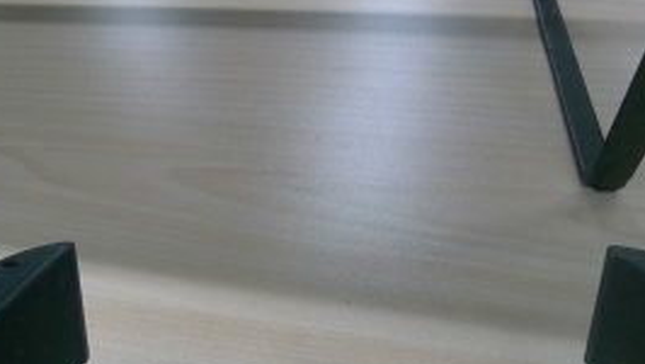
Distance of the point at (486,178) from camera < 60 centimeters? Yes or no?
yes

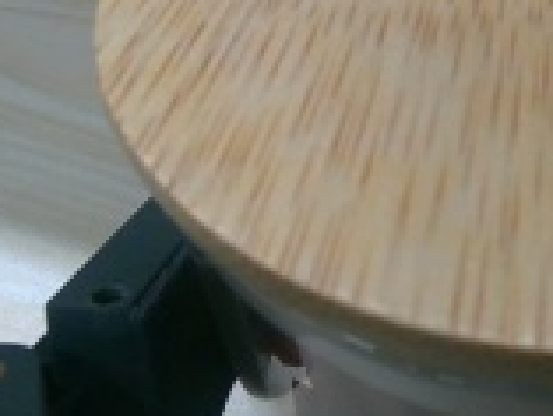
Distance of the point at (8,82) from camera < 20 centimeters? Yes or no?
no

